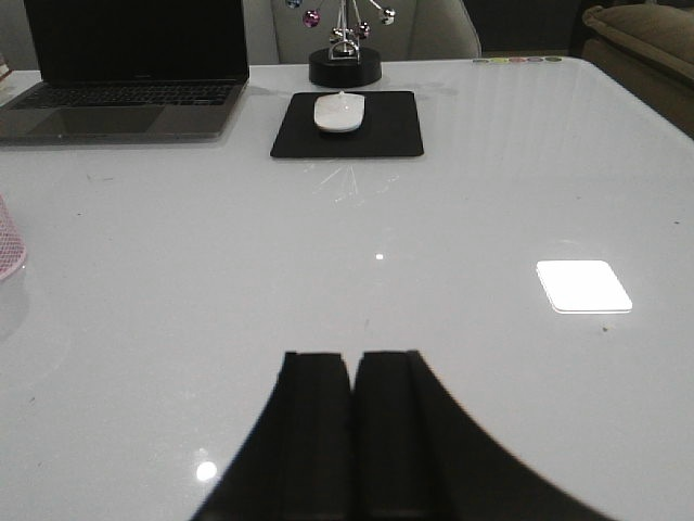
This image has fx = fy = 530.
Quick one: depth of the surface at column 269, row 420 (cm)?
9.2 cm
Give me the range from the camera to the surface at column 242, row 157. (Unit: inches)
22.5 in
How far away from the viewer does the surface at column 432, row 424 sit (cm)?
8.6 cm
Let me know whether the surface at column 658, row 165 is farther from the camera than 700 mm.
no
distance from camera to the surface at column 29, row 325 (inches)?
14.2 in
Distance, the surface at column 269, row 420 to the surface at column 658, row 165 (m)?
0.553 m
